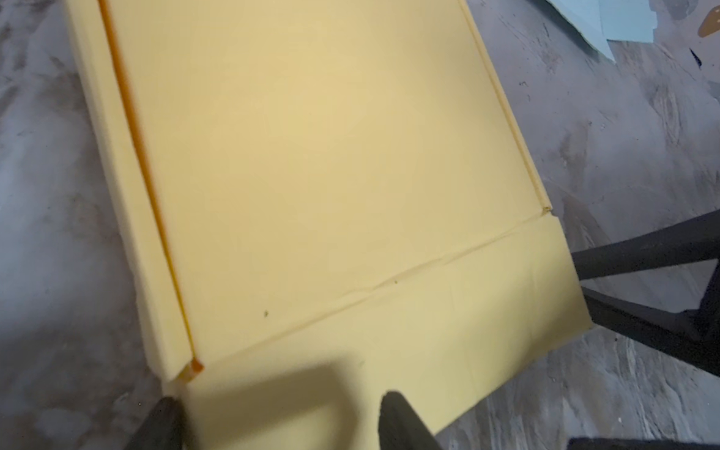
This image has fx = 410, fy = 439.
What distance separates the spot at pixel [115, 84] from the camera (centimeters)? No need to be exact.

9 centimeters

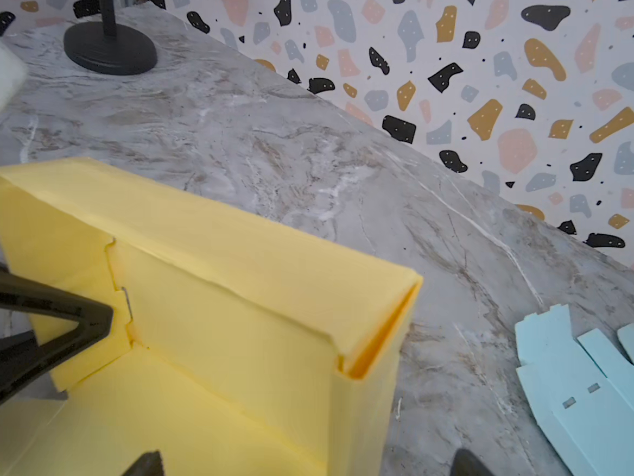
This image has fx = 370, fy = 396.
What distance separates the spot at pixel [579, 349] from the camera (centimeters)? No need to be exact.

40 centimeters

